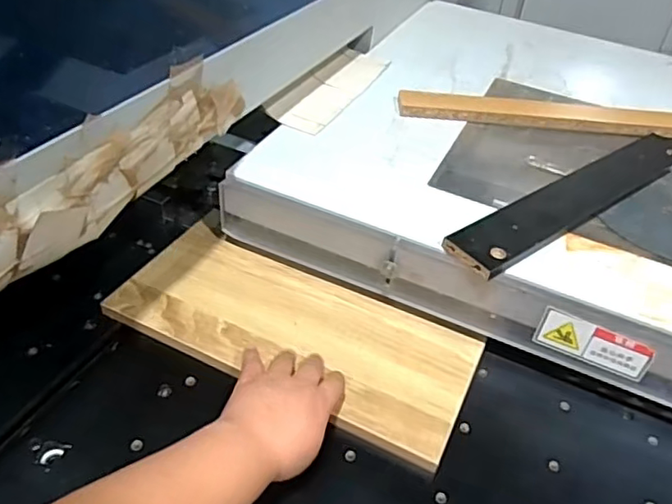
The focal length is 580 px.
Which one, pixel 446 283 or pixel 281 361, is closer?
pixel 281 361

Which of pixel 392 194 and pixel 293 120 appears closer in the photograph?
pixel 392 194

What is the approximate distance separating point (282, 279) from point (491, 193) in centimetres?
25.1

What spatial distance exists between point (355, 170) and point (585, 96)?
1.371 ft

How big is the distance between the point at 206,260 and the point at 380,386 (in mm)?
250

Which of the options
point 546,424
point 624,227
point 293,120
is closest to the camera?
point 546,424

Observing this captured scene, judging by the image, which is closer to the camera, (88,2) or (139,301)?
(139,301)

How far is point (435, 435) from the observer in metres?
0.514

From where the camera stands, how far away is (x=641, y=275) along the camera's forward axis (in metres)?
0.555

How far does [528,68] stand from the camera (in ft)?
2.962

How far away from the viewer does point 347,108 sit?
30.06 inches

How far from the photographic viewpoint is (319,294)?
63.1 centimetres

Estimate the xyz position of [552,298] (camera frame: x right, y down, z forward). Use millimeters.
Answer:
(198, 42, 530)

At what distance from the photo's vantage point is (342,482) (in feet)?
1.609

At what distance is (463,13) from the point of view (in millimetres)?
1082

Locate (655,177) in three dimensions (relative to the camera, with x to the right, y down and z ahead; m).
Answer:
(0.374, -0.087, 0.680)

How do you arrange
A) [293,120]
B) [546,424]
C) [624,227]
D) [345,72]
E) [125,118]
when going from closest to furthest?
[125,118], [546,424], [624,227], [293,120], [345,72]

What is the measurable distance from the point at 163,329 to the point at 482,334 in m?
0.320

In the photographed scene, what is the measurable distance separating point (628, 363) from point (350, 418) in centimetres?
25.9

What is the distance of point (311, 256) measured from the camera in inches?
25.12

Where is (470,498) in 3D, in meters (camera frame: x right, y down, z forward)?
(0.112, 0.206, 0.487)

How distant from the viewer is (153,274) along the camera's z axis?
2.108 feet

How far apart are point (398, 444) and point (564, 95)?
1.912 feet
